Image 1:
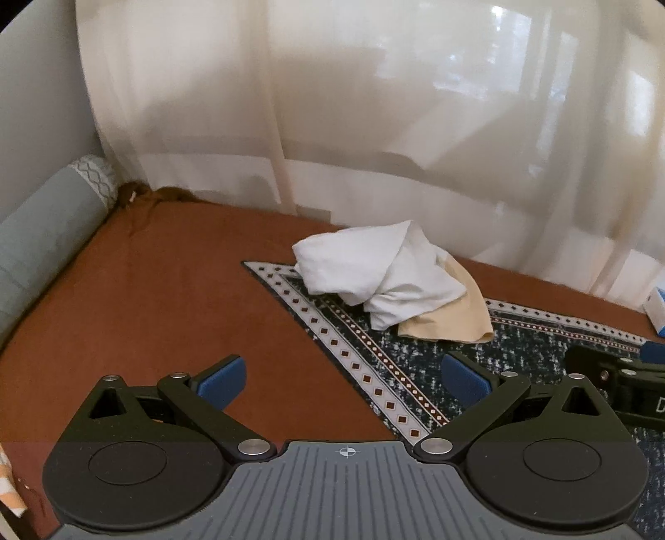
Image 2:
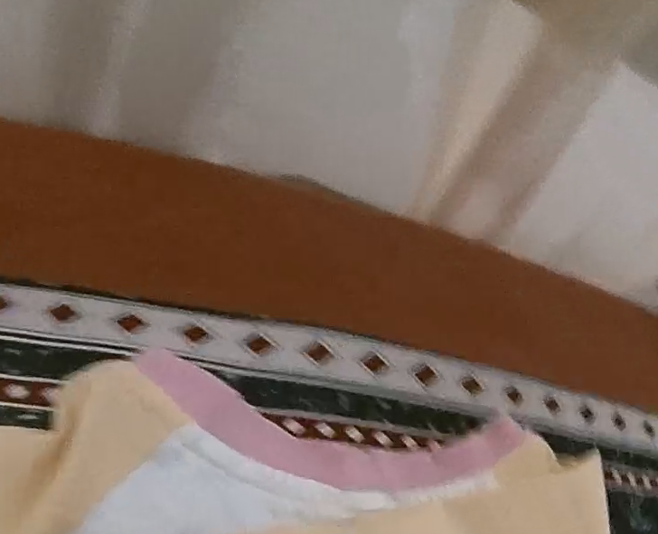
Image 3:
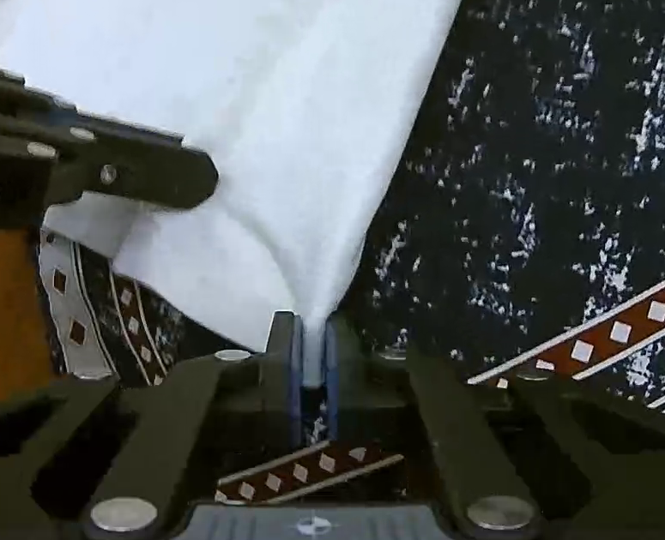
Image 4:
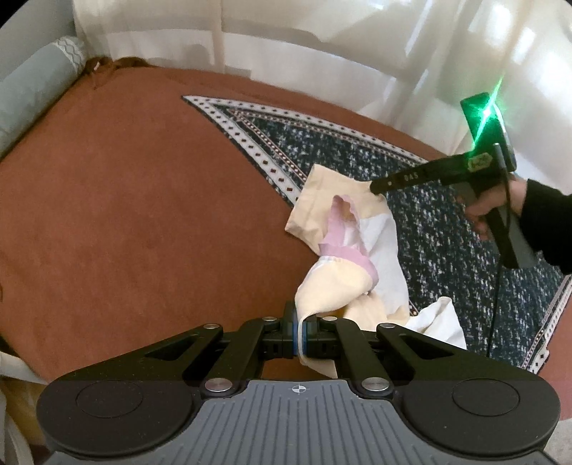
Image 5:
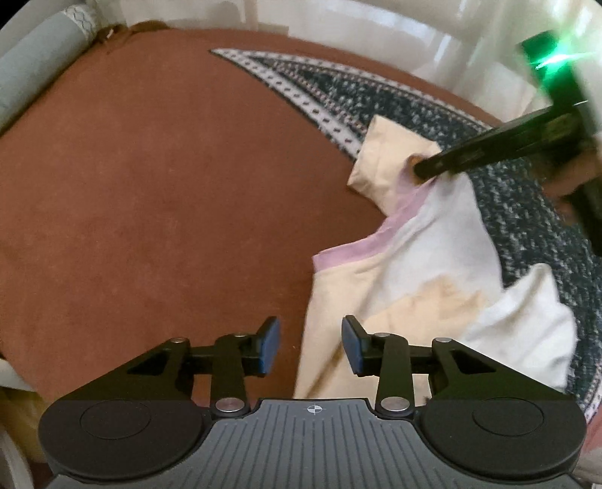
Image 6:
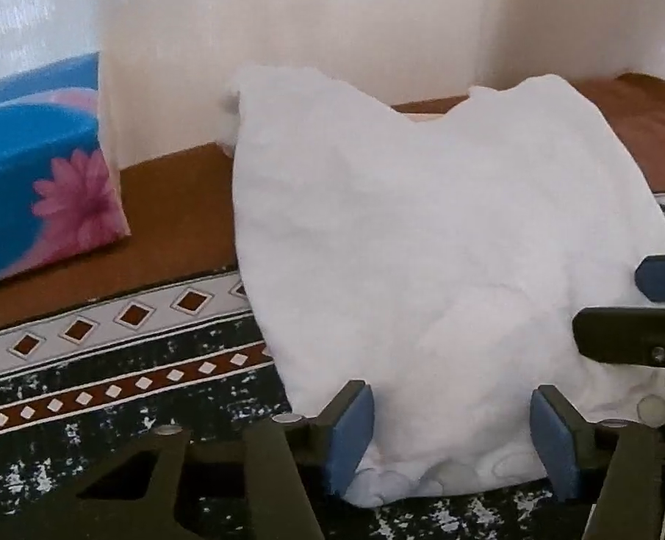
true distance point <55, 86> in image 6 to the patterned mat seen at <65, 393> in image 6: 141 millimetres
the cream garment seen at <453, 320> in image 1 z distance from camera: 390 millimetres
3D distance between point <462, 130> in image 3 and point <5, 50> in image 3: 254 millimetres
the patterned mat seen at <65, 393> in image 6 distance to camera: 186 millimetres
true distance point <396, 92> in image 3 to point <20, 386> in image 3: 180 millimetres
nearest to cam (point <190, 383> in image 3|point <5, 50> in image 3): point <190, 383> in image 3
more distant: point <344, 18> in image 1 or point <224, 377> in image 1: point <344, 18> in image 1
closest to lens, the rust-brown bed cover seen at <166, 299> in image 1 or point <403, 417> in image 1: point <403, 417> in image 1
